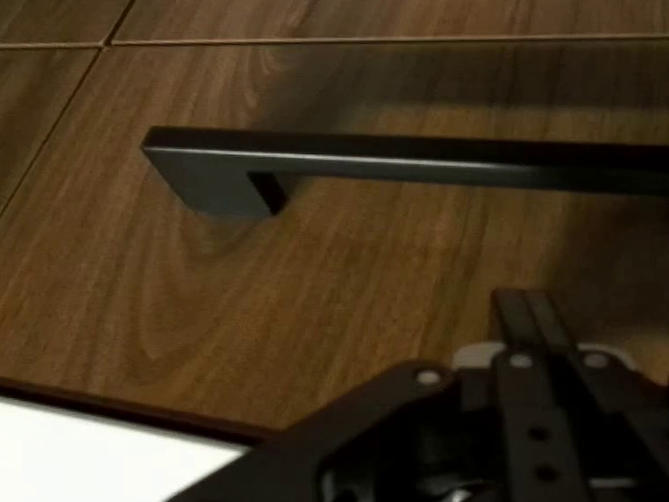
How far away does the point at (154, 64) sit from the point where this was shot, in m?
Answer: 0.290
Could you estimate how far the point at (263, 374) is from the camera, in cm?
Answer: 19.1
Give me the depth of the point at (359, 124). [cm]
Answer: 23.5
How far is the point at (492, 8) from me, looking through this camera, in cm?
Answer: 24.8
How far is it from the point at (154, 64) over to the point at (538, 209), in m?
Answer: 0.180
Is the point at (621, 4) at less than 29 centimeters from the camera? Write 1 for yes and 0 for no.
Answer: 1
